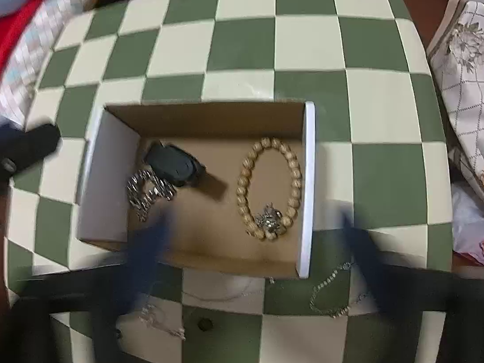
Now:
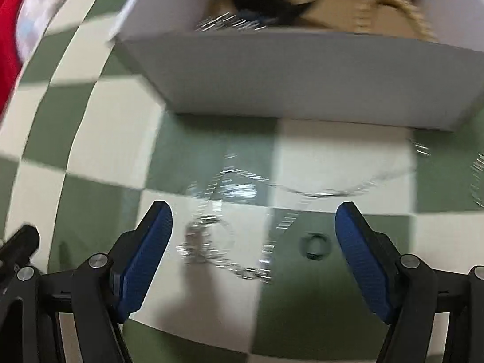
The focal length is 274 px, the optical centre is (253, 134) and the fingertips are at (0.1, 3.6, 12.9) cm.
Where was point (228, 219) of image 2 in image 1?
[161, 307]
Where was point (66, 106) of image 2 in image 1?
[57, 220]
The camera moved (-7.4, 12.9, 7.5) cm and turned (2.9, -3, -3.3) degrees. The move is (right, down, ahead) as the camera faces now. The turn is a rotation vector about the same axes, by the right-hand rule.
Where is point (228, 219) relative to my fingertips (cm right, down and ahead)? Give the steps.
Same point in image 1: (161, 307)
Lens distortion: too large to triangulate
Depth ≈ 13.6 cm
Right of the camera ≈ -1.3 cm
Down from the camera ≈ 4.4 cm
From the fingertips = (right, down, depth) - fingertips = (-1.3, 4.4, 13.6) - (0.1, 3.6, 12.9) = (-1.4, 0.8, 0.7) cm
Between the fingers? yes
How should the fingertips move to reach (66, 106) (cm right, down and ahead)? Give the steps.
Same point in image 1: (57, 220)
Lens distortion: too large to triangulate
Depth ≈ 19.2 cm
Right of the camera ≈ -15.8 cm
Down from the camera ≈ -2.4 cm
From the fingertips = (right, down, depth) - fingertips = (-15.8, -2.4, 19.2) - (0.1, 3.6, 12.9) = (-15.9, -6.0, 6.3) cm
Between the fingers? no
